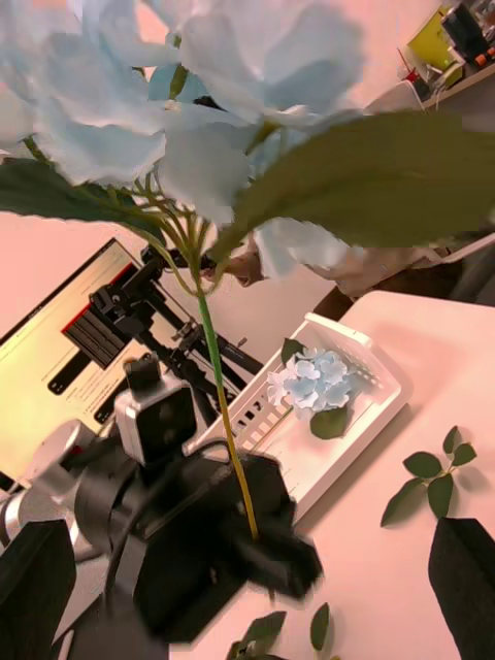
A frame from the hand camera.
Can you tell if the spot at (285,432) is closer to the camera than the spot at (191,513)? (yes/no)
No.
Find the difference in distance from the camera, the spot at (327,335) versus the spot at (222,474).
0.490 metres.
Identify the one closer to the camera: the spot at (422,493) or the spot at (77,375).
The spot at (422,493).
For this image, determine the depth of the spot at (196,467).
0.253 metres.
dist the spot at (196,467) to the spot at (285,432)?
0.558 metres.
